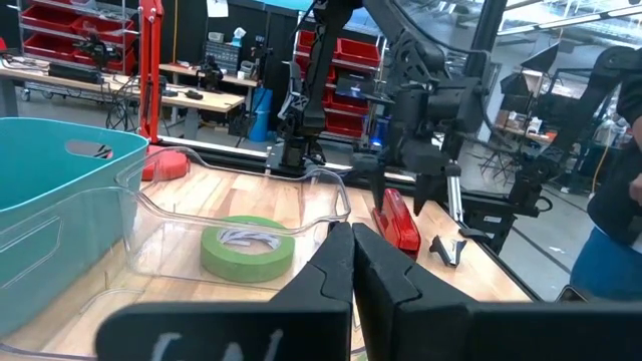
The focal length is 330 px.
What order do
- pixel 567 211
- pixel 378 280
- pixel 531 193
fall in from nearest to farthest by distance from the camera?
pixel 378 280, pixel 531 193, pixel 567 211

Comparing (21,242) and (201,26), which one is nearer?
(21,242)

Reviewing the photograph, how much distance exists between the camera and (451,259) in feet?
1.64

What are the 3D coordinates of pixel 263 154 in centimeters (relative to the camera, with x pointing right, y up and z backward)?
(-15.5, 7.5, -83.5)

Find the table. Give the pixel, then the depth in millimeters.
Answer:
(386, 285), 67 millimeters

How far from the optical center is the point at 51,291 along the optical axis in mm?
286

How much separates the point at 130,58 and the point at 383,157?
451.1 cm

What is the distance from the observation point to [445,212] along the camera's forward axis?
2.396ft

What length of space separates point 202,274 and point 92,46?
113.14 inches

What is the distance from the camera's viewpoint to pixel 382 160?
512 mm

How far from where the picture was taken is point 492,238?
82.6 centimetres

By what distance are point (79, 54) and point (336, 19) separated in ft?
9.37

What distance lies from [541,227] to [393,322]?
149.98 inches

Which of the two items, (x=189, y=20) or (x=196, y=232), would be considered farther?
(x=189, y=20)

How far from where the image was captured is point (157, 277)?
1.166 ft

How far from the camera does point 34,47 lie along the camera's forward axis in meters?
4.26

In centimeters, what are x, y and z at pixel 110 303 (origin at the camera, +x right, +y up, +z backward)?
(-20.4, -11.4, -30.9)

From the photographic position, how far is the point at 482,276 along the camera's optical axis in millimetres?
489
